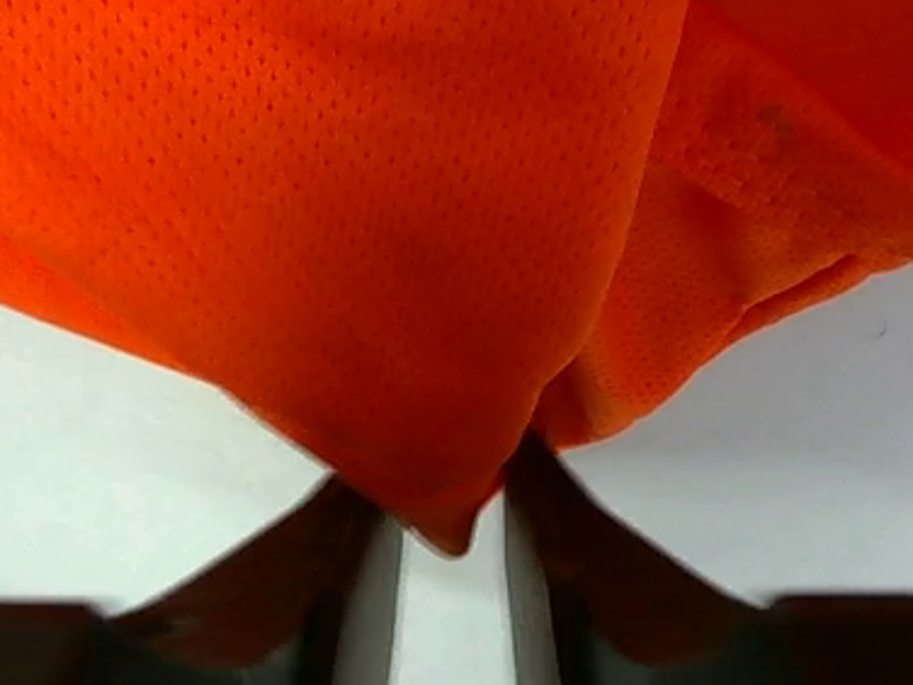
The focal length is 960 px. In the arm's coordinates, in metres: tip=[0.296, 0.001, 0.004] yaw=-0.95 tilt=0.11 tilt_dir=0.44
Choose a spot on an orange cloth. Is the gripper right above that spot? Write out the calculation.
Orange cloth: pixel (401, 83)
Where the gripper would land: (450, 442)
Offset right in the picture ≈ -0.003 m
Offset up in the picture ≈ 0.075 m
Picture right, in the arm's axes = (cos(yaw), sin(yaw)) = (cos(-0.95), sin(-0.95)) = (0.582, -0.813)
Picture up, in the arm's axes = (-sin(yaw), cos(yaw)) = (0.813, 0.582)
Move = offset right * picture right + offset up * picture up = -0.003 * (0.582, -0.813) + 0.075 * (0.813, 0.582) = (0.059, 0.046) m
Target = tip + move = (0.296, 0.001) + (0.059, 0.046) = (0.355, 0.047) m
Length of the move = sqrt(0.059^2 + 0.046^2) = 0.075 m
Lined up (within 0.02 m)? 0.075 >= 0.02, so no
